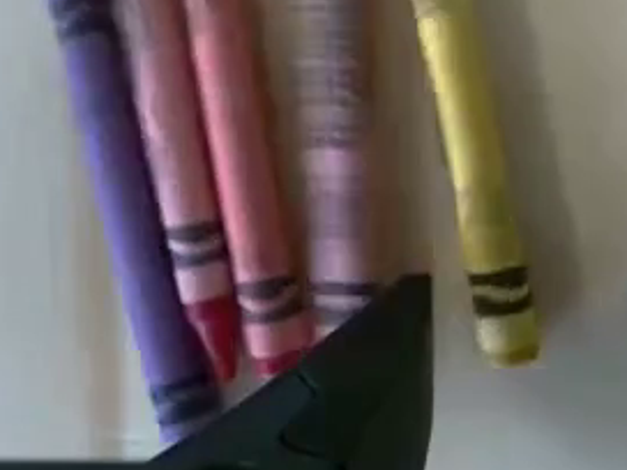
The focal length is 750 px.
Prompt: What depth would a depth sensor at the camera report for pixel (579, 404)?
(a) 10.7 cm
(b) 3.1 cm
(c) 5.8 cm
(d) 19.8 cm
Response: (a)

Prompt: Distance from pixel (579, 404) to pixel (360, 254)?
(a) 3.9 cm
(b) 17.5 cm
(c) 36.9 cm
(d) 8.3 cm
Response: (a)

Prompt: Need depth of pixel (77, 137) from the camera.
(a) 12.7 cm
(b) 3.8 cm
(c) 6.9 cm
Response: (a)

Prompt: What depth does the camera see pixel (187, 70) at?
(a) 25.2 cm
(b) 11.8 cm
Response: (b)

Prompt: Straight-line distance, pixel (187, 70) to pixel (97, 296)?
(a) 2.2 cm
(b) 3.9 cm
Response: (b)

